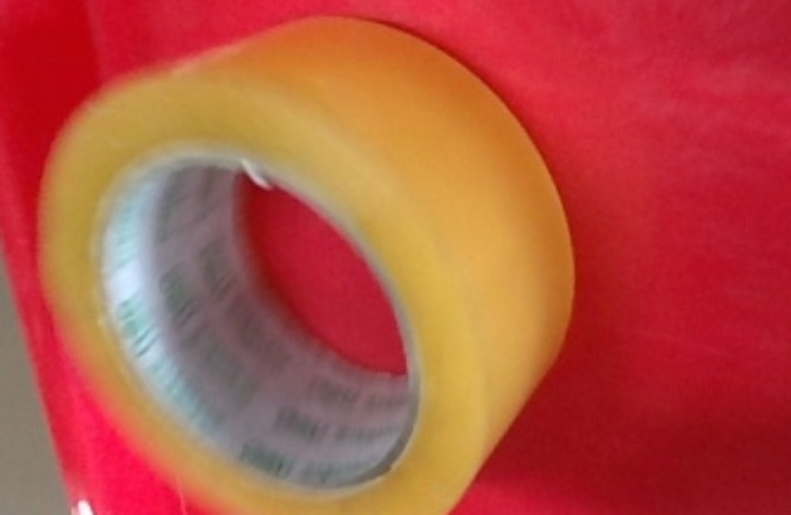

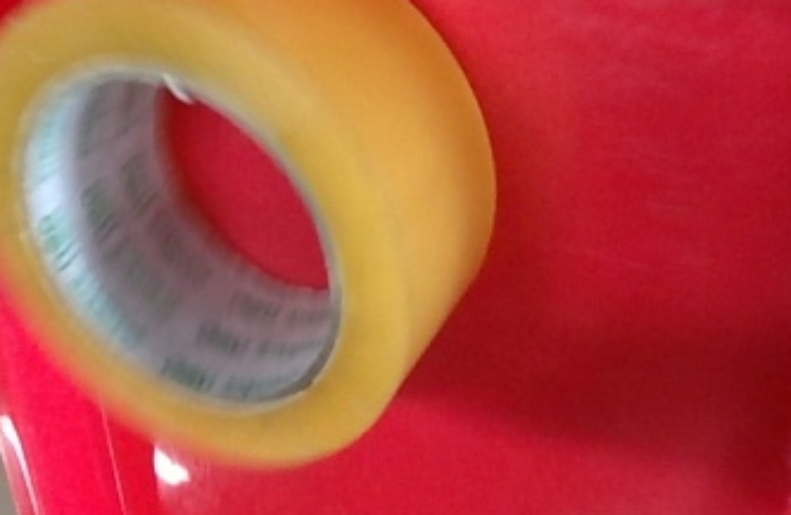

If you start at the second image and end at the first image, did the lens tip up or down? up
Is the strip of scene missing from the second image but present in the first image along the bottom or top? top
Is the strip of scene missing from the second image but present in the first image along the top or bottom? top
